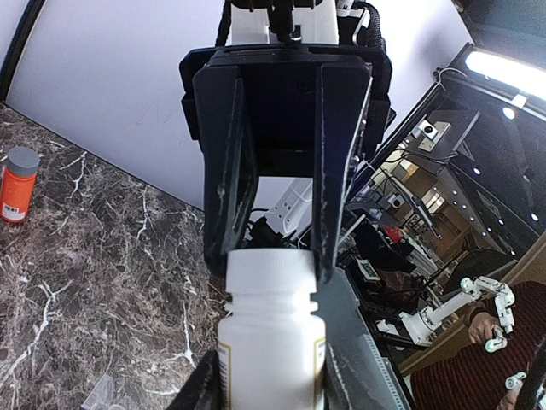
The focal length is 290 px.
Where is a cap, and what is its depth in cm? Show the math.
Location: (257, 271)
Edges: (227, 271), (314, 271)
Size in the image = 314 − 227 = 87 px
Physical size ≈ 2.5 cm
Depth = focal length × physical size ÷ size in the image = 290 × 2.5 ÷ 87 = 8.3 cm
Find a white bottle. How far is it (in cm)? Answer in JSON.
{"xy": [271, 341], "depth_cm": 7.1}
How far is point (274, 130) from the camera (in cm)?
14.0
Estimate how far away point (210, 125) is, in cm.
10.2
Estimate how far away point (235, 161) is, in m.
0.099
